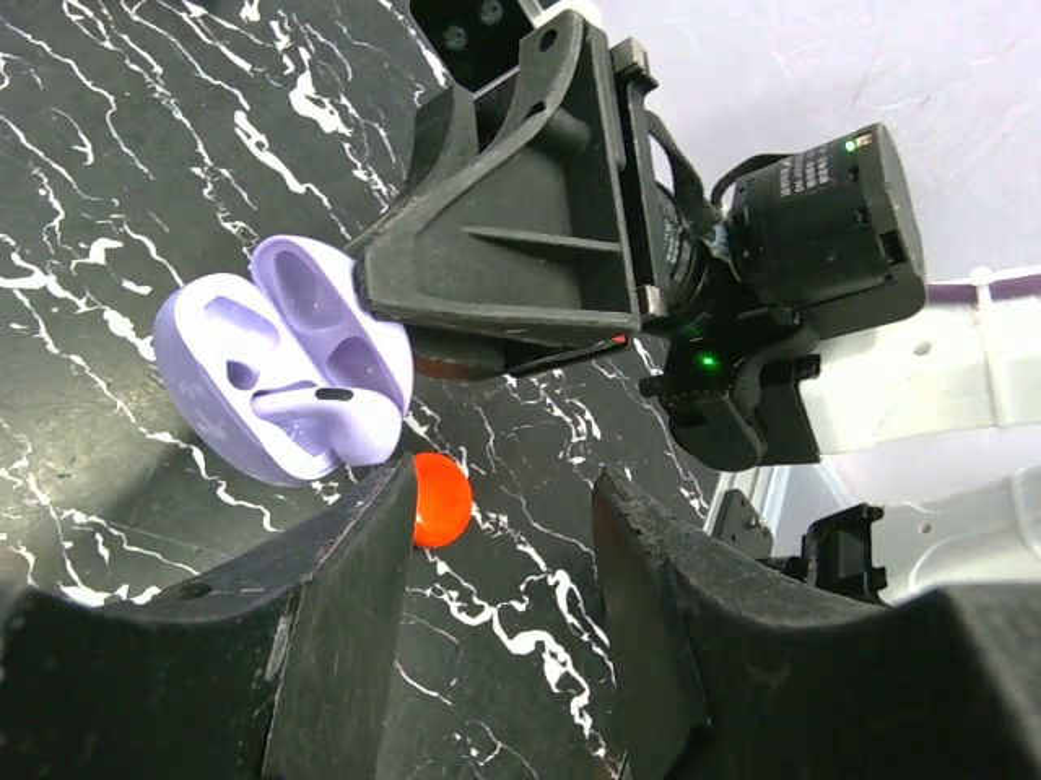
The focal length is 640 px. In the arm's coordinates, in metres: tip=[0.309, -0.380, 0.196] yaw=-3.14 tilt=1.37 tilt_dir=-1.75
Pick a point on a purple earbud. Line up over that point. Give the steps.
Purple earbud: pixel (355, 423)
Spot straight below the gripper: (224, 567)
Gap right in the picture ≈ -0.037 m, after correcting for the viewing angle (in raw pixels, the point is right of the landing spot)
Gap up in the picture ≈ 0.004 m
Picture right, in the arm's axes = (cos(yaw), sin(yaw)) = (cos(-3.14), sin(-3.14)) = (-1.000, -0.002)
Picture up, in the arm's axes = (-sin(yaw), cos(yaw)) = (0.002, -1.000)
Move = gap right * picture right + gap up * picture up = -0.037 * (-1.000, -0.002) + 0.004 * (0.002, -1.000) = (0.037, -0.004) m
Goal = tip + move = (0.309, -0.380) + (0.037, -0.004) = (0.346, -0.384) m
Length of the move = sqrt(0.037^2 + (-0.004)^2) = 0.037 m
Lined up before the move (within 0.02 m)? 0.037 >= 0.02, so no
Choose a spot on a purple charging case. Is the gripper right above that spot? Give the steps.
Purple charging case: pixel (236, 340)
Spot straight below the gripper: (224, 567)
Gap right in the picture ≈ -0.060 m
Gap up in the picture ≈ 0.020 m
Picture right, in the arm's axes = (cos(yaw), sin(yaw)) = (cos(-3.14), sin(-3.14)) = (-1.000, -0.002)
Picture up, in the arm's axes = (-sin(yaw), cos(yaw)) = (0.002, -1.000)
Move = gap right * picture right + gap up * picture up = -0.060 * (-1.000, -0.002) + 0.020 * (0.002, -1.000) = (0.060, -0.020) m
Goal = tip + move = (0.309, -0.380) + (0.060, -0.020) = (0.369, -0.400) m
Length of the move = sqrt(0.060^2 + (-0.020)^2) = 0.063 m
Lined up (within 0.02 m)? 0.063 >= 0.02, so no
